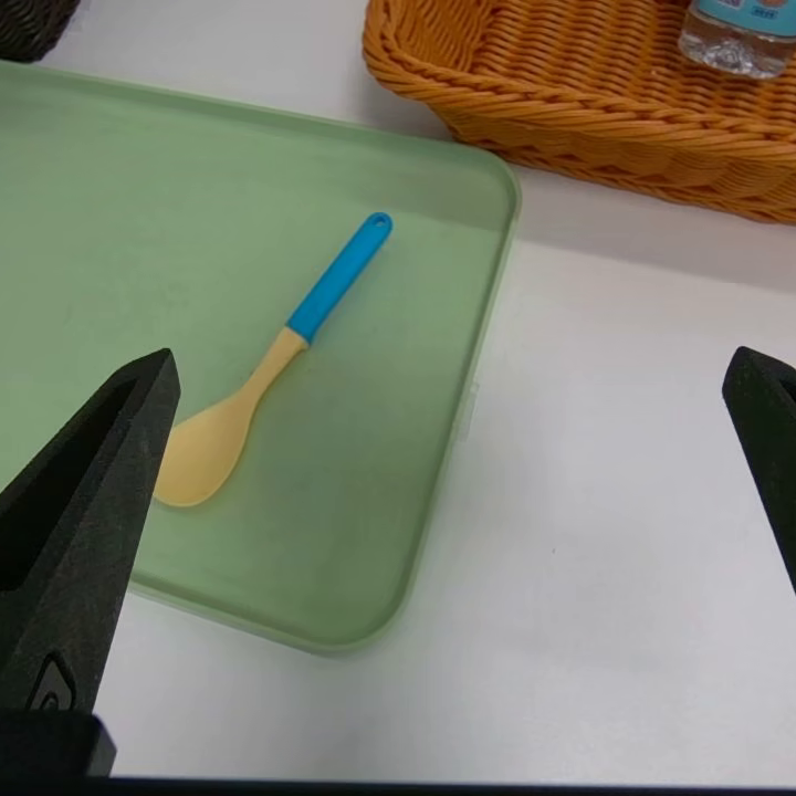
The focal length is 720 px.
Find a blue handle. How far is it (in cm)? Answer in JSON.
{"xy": [354, 255], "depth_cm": 36.2}
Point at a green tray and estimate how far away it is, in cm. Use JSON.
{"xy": [147, 211], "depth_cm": 40.6}
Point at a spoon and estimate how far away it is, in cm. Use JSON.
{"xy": [207, 438], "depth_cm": 34.9}
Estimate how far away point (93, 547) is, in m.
0.09
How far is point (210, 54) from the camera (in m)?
0.45
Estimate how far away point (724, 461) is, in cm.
32.9
